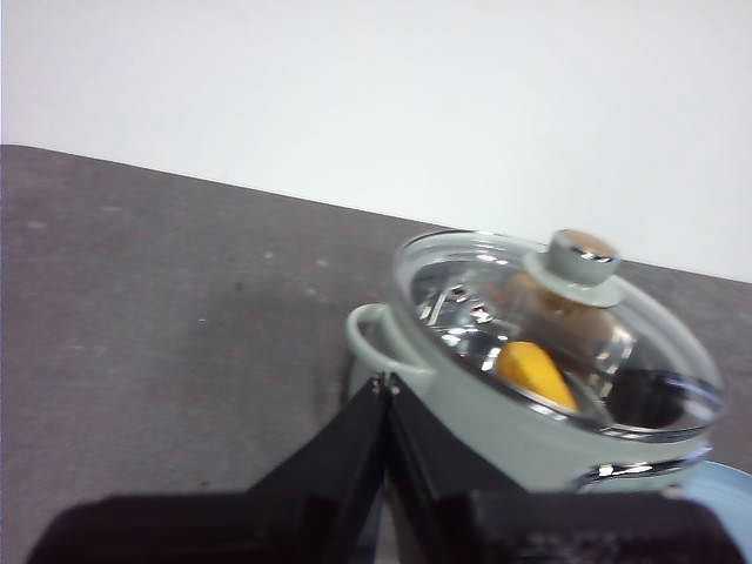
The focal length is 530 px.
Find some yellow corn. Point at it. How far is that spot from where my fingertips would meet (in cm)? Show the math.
Where the fingertips would meet: at (384, 390), depth ~ 13.3 cm
Yellow corn: at (536, 374), depth ~ 41.0 cm
Ahead = object depth - fingertip depth = 41.0 - 13.3 = 27.7 cm
Right of the fingertips ~ 11.6 cm
Down from the fingertips ~ 4.3 cm
Distance = sqrt(ahead**2 + right**2 + down**2) = sqrt(27.7**2 + 11.6**2 + 4.3**2) = 30.3 cm
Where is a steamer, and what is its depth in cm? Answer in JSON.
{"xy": [471, 411], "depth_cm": 29.8}
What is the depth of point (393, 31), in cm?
71.3
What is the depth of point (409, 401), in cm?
11.2
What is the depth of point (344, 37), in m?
0.708
